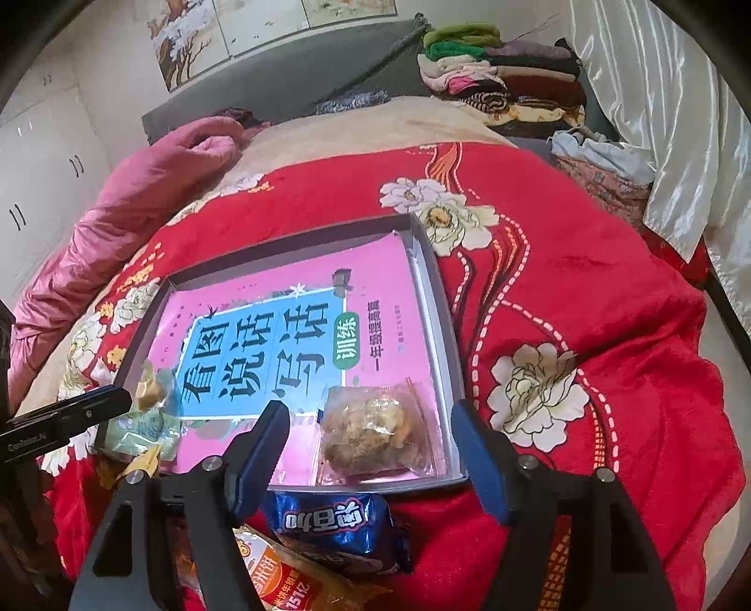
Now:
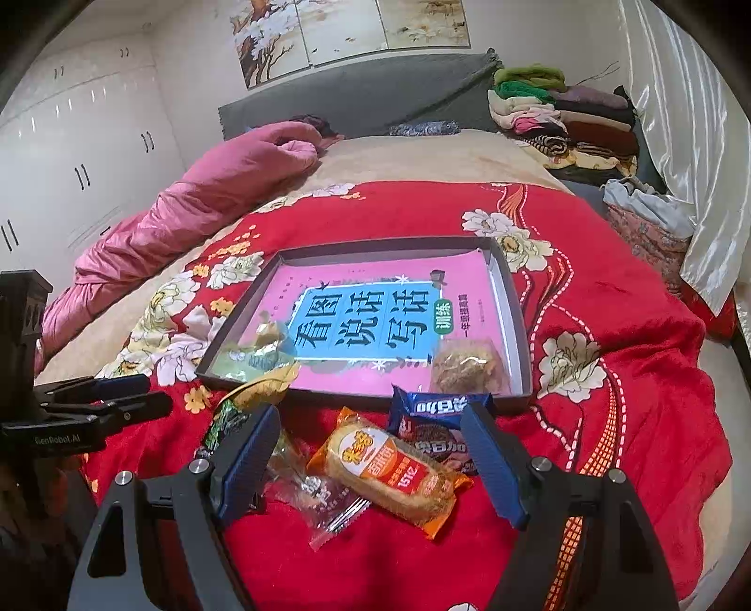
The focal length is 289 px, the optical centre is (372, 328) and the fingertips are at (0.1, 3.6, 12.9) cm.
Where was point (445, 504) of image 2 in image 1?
out of view
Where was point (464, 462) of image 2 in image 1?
[374, 570]
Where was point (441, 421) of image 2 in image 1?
[320, 541]
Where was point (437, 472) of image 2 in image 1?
[338, 585]
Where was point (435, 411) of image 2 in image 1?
[310, 527]
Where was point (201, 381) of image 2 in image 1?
[102, 455]
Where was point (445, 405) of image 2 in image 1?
[324, 517]
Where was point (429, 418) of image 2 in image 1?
[302, 536]
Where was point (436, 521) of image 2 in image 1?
out of view
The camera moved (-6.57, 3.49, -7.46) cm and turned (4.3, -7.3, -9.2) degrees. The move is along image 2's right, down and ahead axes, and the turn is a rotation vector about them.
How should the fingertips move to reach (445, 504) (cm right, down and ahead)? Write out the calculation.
In image 1: out of view, so can't triangulate
Depth ≈ 14.5 cm
Right of the camera ≈ 4.4 cm
Down from the camera ≈ 10.4 cm
From the fingertips = (right, down, depth) - fingertips = (4.4, 10.4, 14.5) - (0.1, 3.6, 12.9) = (4.3, 6.8, 1.6) cm
Between the fingers? no
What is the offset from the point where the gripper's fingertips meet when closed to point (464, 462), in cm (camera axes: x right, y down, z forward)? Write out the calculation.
In image 1: (374, 570)
Lens distortion: too large to triangulate
Depth ≈ 16.8 cm
Right of the camera ≈ 6.1 cm
Down from the camera ≈ 8.7 cm
From the fingertips = (right, down, depth) - fingertips = (6.1, 8.7, 16.8) - (0.1, 3.6, 12.9) = (6.0, 5.1, 3.9) cm
Between the fingers? no
